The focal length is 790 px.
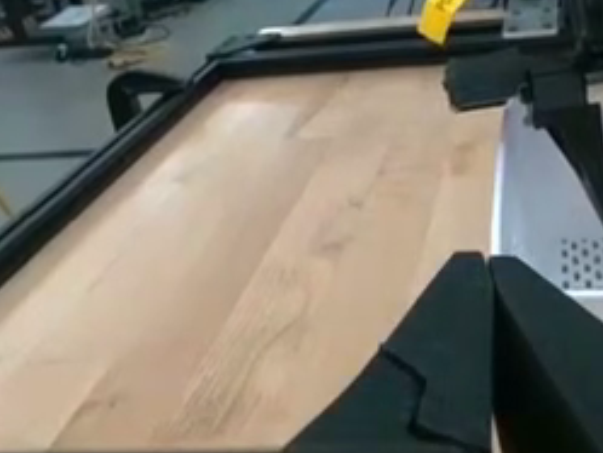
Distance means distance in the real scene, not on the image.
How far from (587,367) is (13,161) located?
2981 mm

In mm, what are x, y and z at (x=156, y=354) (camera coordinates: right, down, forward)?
(-68, 61, 400)

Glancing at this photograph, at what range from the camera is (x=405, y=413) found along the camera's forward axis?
65 millimetres

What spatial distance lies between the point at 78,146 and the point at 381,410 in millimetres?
2931

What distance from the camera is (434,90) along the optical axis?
2.076 ft

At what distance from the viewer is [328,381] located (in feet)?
1.159

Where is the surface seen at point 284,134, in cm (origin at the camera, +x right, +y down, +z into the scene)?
(-1.1, -7.2, 61.7)

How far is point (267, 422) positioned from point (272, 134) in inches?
12.65

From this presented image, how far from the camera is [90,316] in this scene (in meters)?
0.444

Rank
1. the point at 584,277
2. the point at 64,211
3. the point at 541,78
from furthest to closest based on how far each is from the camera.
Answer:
the point at 64,211
the point at 584,277
the point at 541,78

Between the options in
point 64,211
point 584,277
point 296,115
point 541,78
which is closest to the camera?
point 541,78

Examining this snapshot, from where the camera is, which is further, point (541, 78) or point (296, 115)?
point (296, 115)

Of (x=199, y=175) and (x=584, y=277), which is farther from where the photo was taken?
(x=199, y=175)

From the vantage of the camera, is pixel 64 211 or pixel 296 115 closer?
pixel 64 211

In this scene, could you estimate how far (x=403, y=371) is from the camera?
0.239ft

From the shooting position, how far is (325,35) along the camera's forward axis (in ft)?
2.563

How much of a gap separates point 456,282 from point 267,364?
0.286 m

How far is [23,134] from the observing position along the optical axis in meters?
3.110

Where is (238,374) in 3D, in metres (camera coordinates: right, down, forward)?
(-0.027, 0.066, 0.371)

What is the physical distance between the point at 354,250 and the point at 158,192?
7.15 inches

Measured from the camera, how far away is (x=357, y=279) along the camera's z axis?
418 millimetres

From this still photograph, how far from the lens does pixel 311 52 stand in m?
0.743

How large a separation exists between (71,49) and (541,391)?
400.6 centimetres
